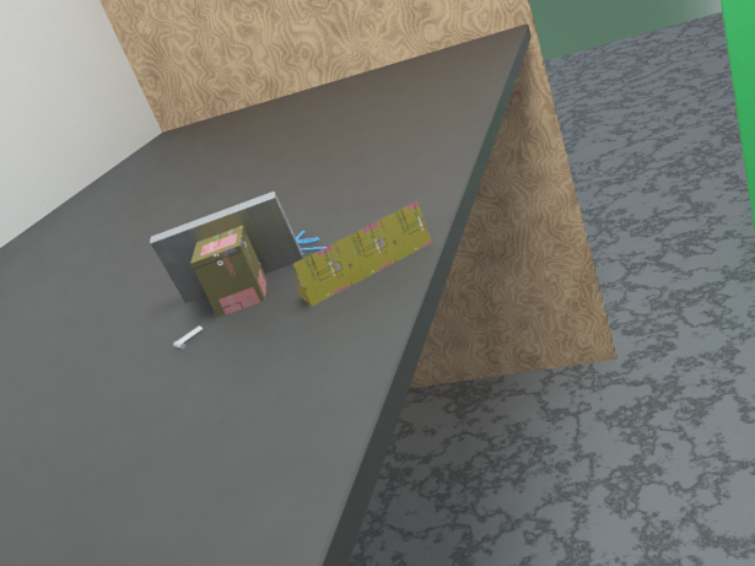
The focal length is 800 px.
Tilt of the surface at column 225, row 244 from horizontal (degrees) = 2 degrees
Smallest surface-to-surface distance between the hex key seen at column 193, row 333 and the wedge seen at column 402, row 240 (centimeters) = 10.7 centimetres
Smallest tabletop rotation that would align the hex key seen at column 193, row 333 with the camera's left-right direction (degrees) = 46 degrees
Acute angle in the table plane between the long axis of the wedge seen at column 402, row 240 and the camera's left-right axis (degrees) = 26 degrees
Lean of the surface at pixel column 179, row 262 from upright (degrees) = 10 degrees
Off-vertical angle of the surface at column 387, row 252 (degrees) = 0 degrees
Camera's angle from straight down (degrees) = 66 degrees
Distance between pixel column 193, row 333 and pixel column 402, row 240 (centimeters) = 23.7 centimetres
